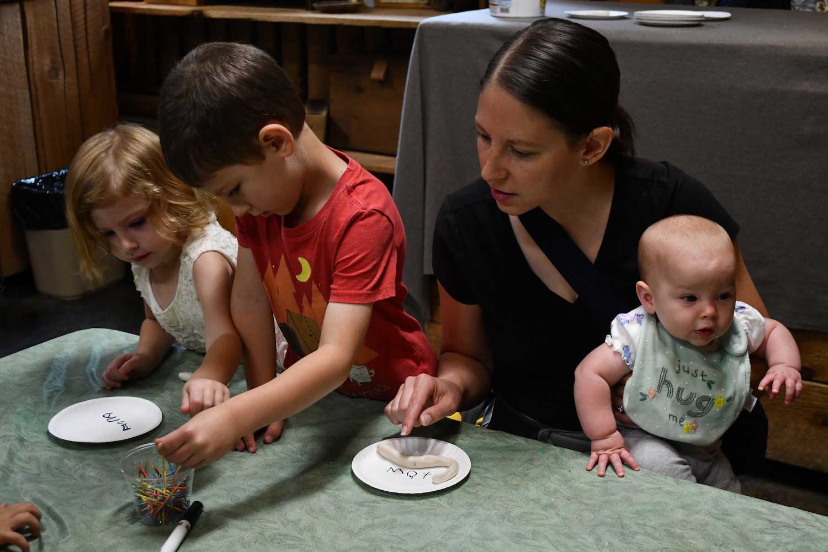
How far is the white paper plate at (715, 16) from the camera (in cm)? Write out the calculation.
Edges: (702, 15), (731, 15)
Actual size ≈ 8.3 cm
Size in pixels = 731 - 702 = 29 px
Focal length ≈ 780 px
Depth = focal length · actual size / size in pixels = 780 · 8.3 / 29 = 223.2 cm
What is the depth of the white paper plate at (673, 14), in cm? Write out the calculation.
Edges: (633, 14), (703, 14)
Actual size ≈ 19.2 cm
Size in pixels = 703 - 633 = 70 px
Depth = focal length · actual size / size in pixels = 780 · 19.2 / 70 = 213.9 cm
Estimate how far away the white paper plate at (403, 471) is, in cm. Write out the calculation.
Edges: (351, 465), (471, 465)
Actual size ≈ 16.9 cm
Size in pixels = 471 - 351 = 120 px
Depth = focal length · actual size / size in pixels = 780 · 16.9 / 120 = 109.8 cm
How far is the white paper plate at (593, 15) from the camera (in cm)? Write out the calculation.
Edges: (566, 14), (628, 14)
Actual size ≈ 18.6 cm
Size in pixels = 628 - 566 = 62 px
Depth = focal length · actual size / size in pixels = 780 · 18.6 / 62 = 234.0 cm
